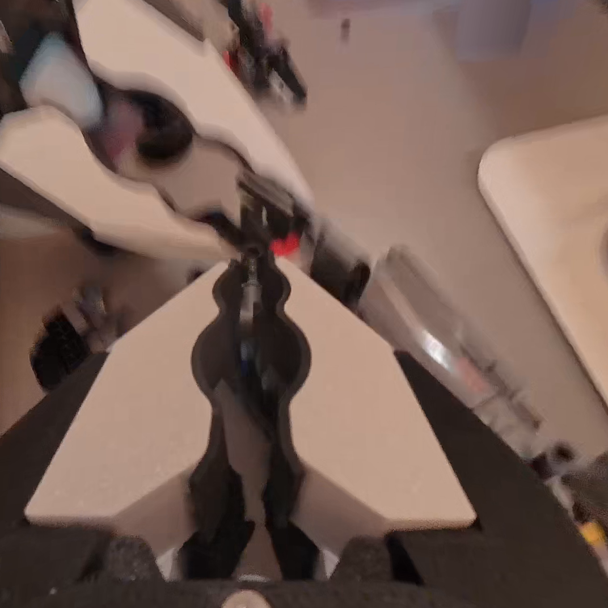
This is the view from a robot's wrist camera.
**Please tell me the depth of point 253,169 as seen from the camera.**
Depth: 15.9 cm.

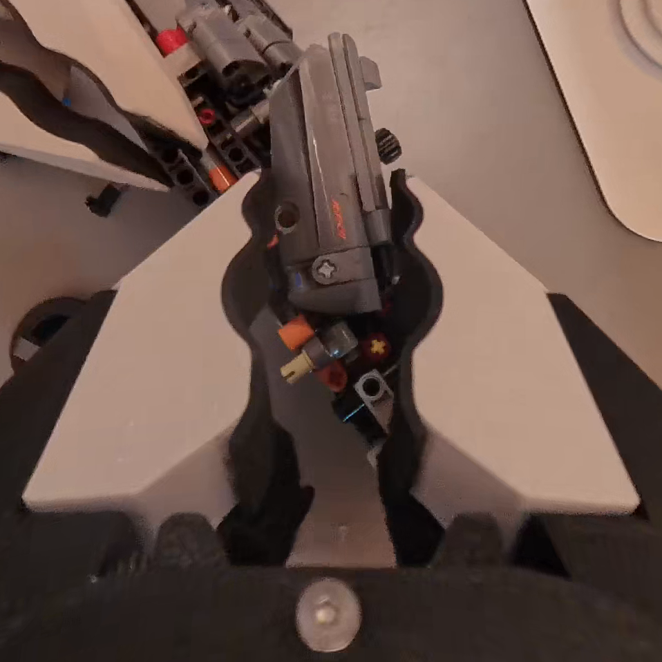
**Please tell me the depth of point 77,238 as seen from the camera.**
Depth: 26.8 cm.

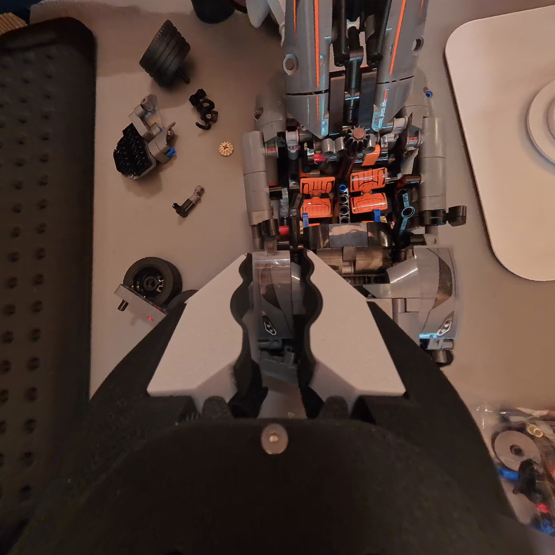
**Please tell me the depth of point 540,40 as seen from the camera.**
Depth: 19.2 cm.

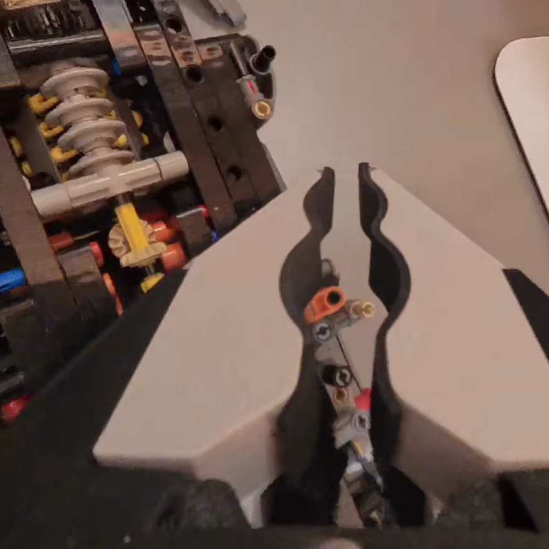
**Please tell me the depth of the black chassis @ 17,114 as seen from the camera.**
Depth: 14.2 cm.

